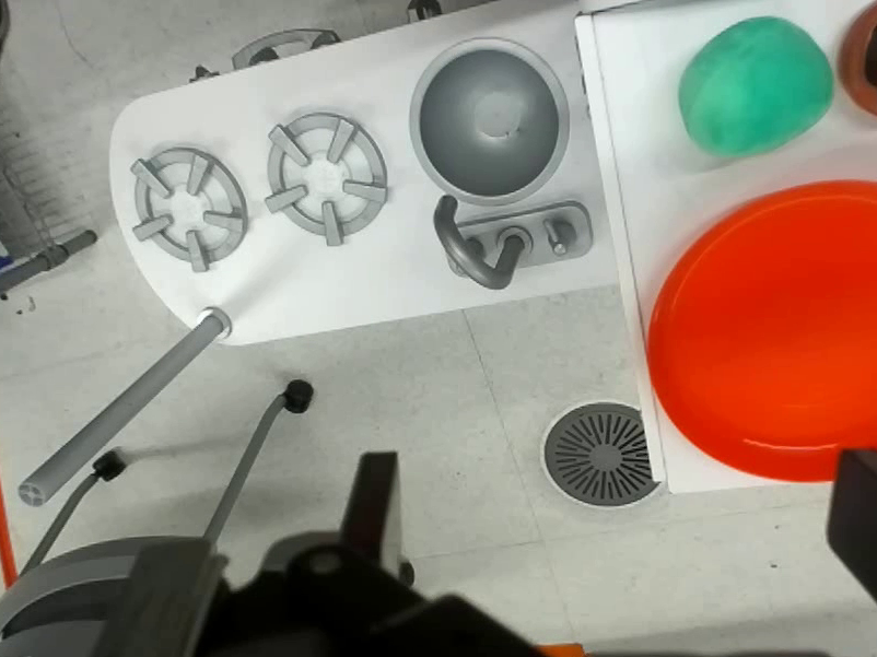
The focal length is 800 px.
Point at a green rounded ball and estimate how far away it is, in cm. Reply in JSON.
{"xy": [760, 80], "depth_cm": 35.7}
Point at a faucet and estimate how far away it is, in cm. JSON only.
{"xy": [463, 249], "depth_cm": 71.4}
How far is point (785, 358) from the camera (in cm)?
46.7
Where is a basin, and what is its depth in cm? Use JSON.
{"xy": [488, 100], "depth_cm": 83.2}
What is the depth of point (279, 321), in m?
0.971
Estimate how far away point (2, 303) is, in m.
1.587
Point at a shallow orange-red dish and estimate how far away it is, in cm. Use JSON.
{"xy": [822, 342], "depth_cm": 45.9}
